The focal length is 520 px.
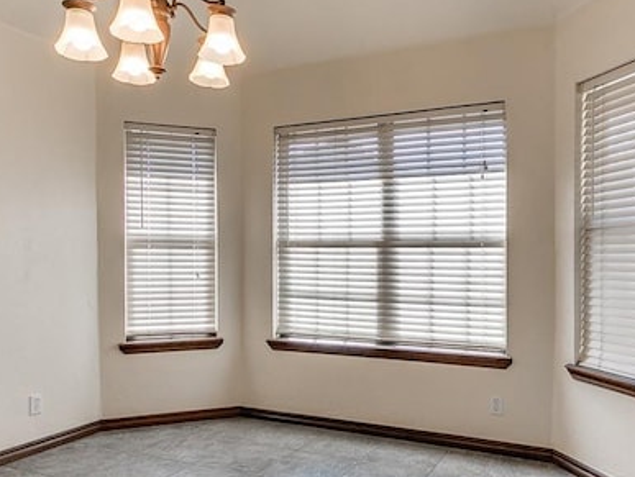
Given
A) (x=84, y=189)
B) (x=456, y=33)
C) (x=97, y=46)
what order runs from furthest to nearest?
(x=84, y=189) > (x=456, y=33) > (x=97, y=46)

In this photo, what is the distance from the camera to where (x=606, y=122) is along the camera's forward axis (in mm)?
2549

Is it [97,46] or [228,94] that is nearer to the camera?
[97,46]

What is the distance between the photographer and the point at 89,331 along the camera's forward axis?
146 inches

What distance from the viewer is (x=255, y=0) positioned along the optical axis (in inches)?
135

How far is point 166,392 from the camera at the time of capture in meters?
3.84

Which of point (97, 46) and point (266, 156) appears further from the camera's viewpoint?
point (266, 156)

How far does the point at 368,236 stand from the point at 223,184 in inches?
45.9

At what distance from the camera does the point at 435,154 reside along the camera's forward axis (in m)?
3.27

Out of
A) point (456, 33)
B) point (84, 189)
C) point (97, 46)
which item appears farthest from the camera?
point (84, 189)

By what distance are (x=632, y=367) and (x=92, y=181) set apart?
3.49 m

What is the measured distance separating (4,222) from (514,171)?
9.88 feet

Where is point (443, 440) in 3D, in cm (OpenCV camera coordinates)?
(80, 127, 318)

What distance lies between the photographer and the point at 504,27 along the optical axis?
2969 millimetres

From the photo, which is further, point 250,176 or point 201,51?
point 250,176

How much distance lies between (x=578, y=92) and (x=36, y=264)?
3366mm

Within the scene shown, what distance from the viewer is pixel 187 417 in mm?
3861

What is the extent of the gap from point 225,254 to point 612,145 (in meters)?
2.67

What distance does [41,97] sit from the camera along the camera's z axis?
3.48m

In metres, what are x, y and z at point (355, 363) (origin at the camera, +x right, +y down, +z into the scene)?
(0.27, 0.85, 3.52)

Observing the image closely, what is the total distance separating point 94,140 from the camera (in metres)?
3.75

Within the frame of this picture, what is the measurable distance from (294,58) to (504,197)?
1.75 m

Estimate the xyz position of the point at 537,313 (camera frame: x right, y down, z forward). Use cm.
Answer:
(129, 44, 290)
